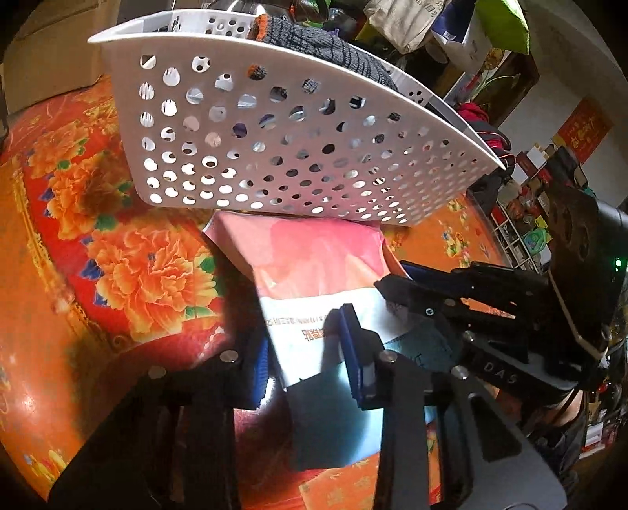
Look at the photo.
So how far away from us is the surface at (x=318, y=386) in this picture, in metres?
The camera sees the surface at (x=318, y=386) at a depth of 0.110 m.
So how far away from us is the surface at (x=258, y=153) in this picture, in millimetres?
Relative to the camera, the surface at (x=258, y=153) sits at a depth of 116 mm.
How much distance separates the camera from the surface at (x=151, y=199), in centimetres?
The camera is separated from the surface at (x=151, y=199) by 13.2 cm.
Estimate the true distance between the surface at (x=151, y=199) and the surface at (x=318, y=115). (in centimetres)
The segment joining the surface at (x=151, y=199) and the surface at (x=318, y=115) has a length of 11.6 cm.
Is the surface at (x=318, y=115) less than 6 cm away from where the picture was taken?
No.
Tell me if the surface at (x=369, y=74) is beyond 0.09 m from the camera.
Yes.
